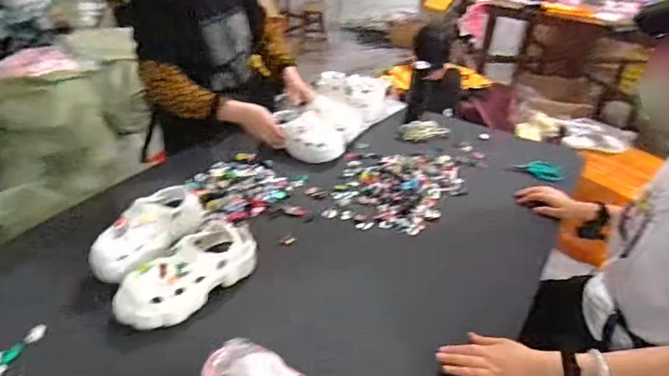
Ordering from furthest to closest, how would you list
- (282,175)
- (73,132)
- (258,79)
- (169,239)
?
(73,132)
(258,79)
(282,175)
(169,239)

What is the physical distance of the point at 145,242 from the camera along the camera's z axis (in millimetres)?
916

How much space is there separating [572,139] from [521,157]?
36.67 inches

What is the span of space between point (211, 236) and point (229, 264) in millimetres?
64

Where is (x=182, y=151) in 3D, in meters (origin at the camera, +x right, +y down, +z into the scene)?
(-0.474, -0.114, 1.486)

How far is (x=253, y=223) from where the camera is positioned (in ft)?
3.603

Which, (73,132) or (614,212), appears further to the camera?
(73,132)

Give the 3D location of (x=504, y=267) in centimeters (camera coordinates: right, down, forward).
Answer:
(36.3, 17.0, 101.7)

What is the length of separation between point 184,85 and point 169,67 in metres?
0.058

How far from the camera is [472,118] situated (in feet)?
7.354

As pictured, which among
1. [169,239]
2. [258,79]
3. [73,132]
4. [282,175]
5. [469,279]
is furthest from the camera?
[73,132]

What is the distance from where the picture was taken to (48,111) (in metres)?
1.850

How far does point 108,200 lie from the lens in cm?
120.0

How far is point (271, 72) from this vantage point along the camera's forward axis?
150.6 centimetres

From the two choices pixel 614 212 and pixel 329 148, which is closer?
pixel 614 212

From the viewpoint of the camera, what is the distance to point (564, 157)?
1356mm

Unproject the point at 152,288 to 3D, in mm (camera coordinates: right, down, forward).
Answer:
(-326, 179, 849)

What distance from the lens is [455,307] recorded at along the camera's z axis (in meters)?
1.031

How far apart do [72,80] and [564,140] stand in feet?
6.834

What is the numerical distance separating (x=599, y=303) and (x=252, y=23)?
1.200m

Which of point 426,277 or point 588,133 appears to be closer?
point 426,277

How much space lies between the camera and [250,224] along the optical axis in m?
1.089

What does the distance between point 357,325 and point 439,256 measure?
242 mm
